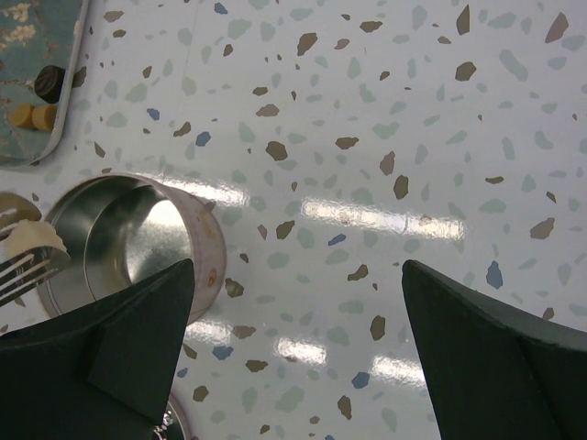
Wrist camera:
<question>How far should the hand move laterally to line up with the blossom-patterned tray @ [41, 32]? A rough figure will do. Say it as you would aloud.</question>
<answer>left: twenty-six centimetres</answer>
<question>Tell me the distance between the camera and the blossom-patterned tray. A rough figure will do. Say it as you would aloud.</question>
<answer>thirty-six centimetres</answer>
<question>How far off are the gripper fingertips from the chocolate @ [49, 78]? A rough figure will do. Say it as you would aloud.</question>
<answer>thirty-four centimetres</answer>
